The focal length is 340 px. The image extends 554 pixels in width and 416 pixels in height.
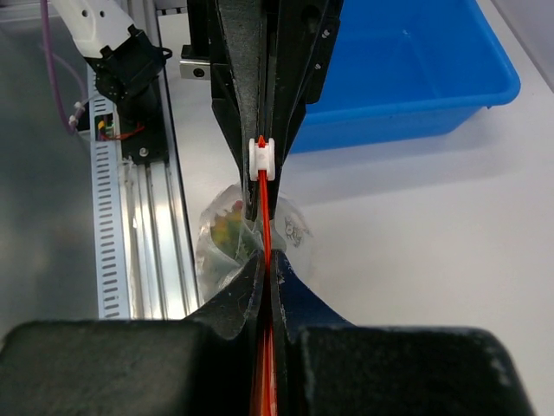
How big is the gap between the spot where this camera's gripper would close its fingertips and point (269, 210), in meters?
0.020

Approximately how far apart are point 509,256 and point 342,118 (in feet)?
1.098

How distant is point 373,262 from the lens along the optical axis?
49.2 centimetres

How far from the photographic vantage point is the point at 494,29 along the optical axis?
69.9cm

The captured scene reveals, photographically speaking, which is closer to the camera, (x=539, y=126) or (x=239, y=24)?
(x=239, y=24)

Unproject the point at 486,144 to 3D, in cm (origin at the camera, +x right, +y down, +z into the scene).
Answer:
(36.4, -11.6, 58.5)

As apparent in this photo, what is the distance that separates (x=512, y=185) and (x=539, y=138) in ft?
0.406

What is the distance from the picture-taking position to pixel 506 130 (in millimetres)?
599

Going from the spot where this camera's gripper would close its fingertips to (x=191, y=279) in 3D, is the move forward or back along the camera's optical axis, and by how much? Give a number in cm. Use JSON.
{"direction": "forward", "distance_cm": 31.8}

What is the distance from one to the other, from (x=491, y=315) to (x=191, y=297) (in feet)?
1.372

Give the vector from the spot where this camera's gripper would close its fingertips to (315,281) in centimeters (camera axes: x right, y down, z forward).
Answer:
(5.8, 7.8, 32.8)

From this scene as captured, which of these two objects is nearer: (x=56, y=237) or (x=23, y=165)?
(x=56, y=237)

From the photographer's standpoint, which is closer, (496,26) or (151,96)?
(151,96)

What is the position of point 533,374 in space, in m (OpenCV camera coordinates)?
(0.341, 0.218, 0.446)

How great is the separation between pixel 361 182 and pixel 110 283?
39.7 centimetres

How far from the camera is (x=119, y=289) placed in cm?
45.5

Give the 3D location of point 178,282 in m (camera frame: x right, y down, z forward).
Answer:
(-0.134, 0.099, 0.464)

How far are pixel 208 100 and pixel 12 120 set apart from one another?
319 millimetres

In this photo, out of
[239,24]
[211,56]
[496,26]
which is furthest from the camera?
[496,26]

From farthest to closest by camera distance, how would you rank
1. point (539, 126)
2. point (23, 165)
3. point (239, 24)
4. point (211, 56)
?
1. point (539, 126)
2. point (23, 165)
3. point (211, 56)
4. point (239, 24)

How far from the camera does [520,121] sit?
609 mm

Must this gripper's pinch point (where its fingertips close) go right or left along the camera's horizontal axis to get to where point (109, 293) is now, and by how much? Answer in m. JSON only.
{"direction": "left", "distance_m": 0.222}

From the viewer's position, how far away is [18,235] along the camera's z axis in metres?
0.478

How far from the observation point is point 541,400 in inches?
17.11

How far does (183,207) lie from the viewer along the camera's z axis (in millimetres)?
509

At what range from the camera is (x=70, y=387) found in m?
0.030

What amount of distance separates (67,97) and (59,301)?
1.132 ft
